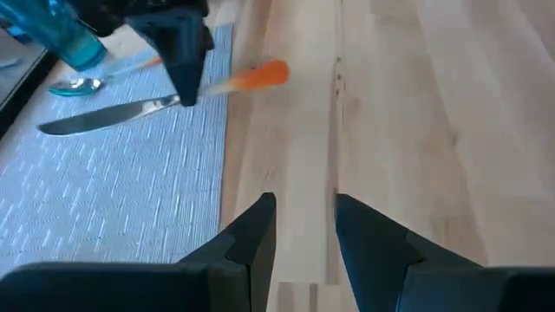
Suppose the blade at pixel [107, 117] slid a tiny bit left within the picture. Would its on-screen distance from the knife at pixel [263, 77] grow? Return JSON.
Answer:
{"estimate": "yes"}
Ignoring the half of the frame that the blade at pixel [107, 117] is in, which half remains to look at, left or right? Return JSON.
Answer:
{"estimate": "right"}
